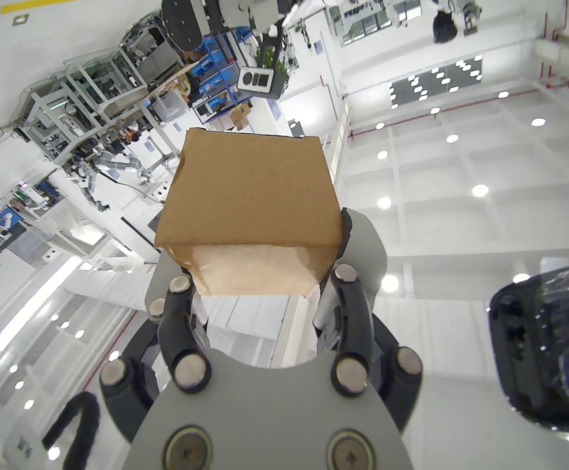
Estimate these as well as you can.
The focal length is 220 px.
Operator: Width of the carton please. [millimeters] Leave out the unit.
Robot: 80
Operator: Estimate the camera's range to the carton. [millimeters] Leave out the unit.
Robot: 99
